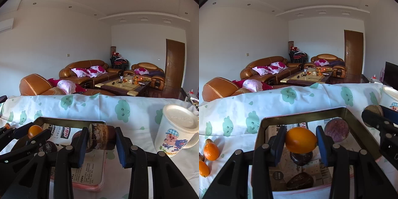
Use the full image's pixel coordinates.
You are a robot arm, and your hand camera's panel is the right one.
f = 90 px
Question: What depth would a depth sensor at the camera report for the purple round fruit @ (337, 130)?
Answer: 0.149 m.

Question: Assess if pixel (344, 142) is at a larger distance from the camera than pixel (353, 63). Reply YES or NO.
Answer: NO.

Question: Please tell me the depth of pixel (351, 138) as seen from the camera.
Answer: 0.168 m.

